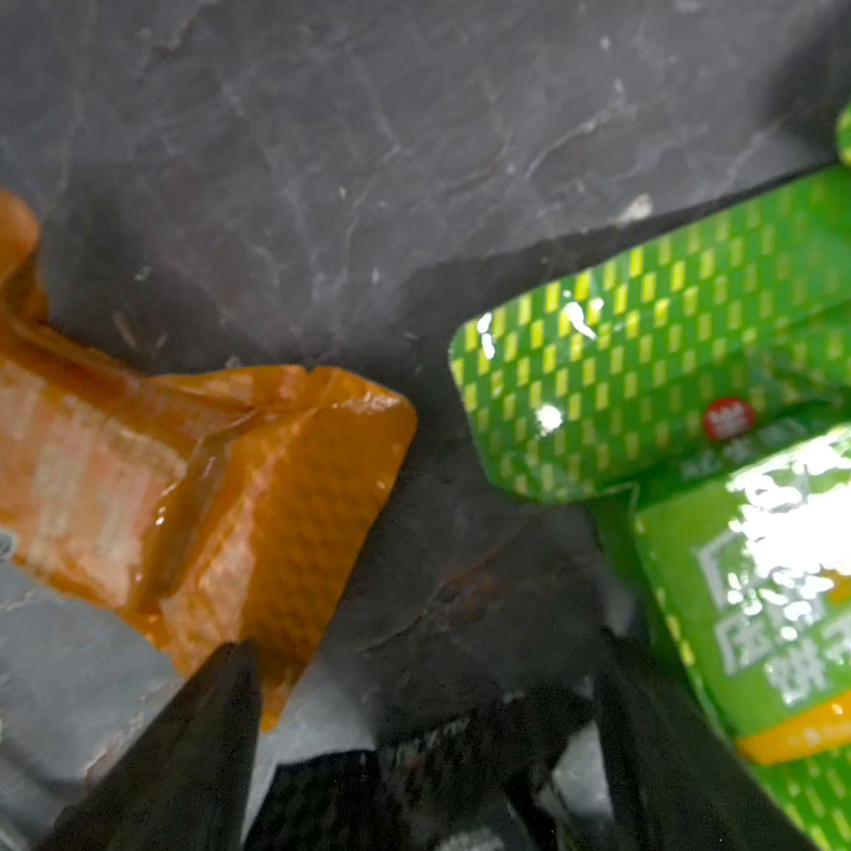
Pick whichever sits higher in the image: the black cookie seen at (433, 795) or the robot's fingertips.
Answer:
the robot's fingertips
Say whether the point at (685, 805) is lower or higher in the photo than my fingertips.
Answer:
lower
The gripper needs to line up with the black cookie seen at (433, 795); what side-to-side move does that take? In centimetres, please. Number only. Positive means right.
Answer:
0.3
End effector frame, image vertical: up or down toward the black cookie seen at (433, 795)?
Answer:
down
